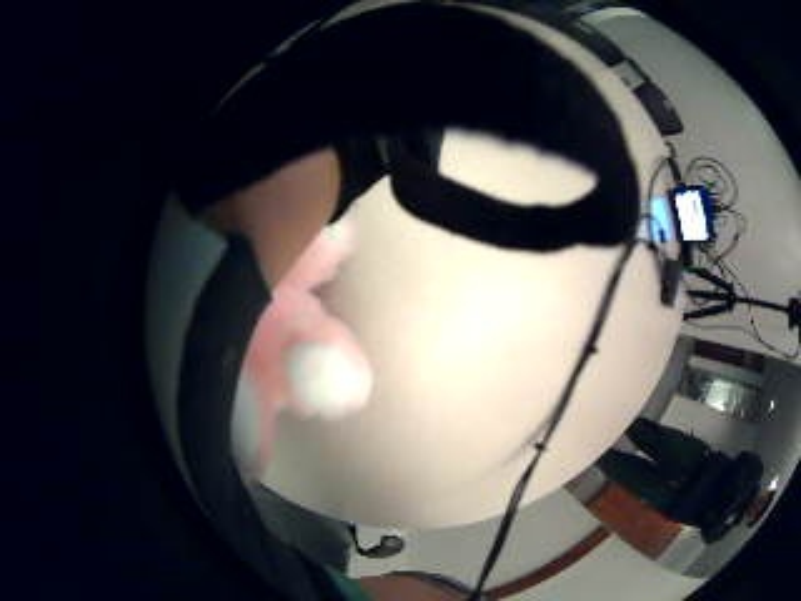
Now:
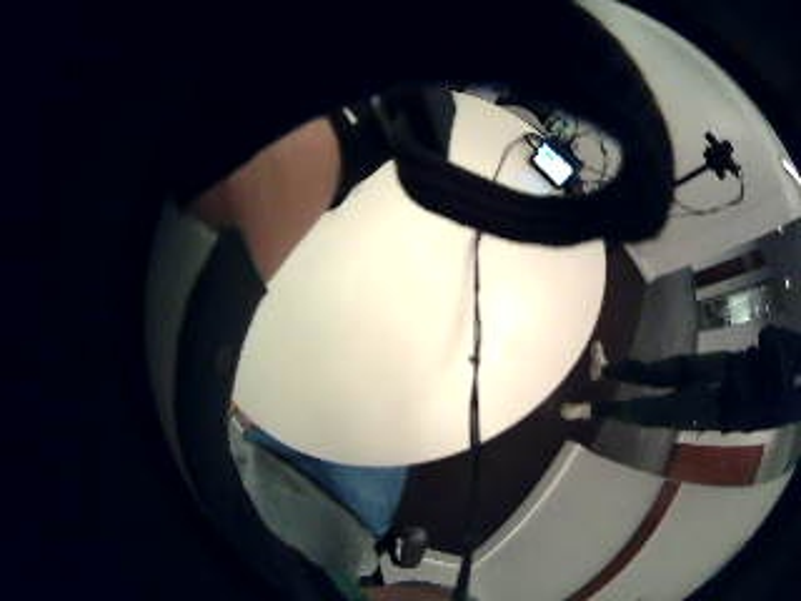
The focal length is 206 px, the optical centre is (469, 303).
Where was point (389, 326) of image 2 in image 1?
[483, 423]
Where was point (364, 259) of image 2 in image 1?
[460, 276]
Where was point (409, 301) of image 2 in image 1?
[527, 386]
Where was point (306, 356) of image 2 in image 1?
[314, 442]
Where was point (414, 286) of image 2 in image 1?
[538, 358]
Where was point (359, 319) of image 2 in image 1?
[430, 407]
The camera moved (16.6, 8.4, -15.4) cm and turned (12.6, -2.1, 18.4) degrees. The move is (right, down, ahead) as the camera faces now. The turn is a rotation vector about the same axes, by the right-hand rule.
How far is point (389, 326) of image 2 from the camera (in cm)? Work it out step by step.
Match in image 1: (483, 423)
Lens distortion: too large to triangulate
Depth by eye ≈ 27.7 cm
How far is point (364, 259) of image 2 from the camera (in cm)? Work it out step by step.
Match in image 1: (460, 276)
Lens distortion: too large to triangulate
Depth by eye ≈ 29.4 cm
